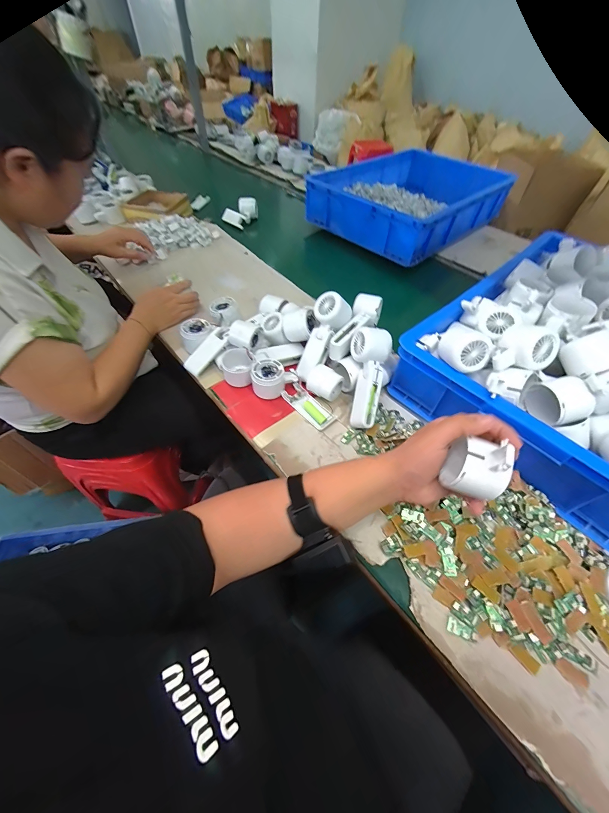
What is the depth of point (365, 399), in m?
0.493
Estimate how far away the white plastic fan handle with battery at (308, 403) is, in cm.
53.6
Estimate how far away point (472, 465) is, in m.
0.283
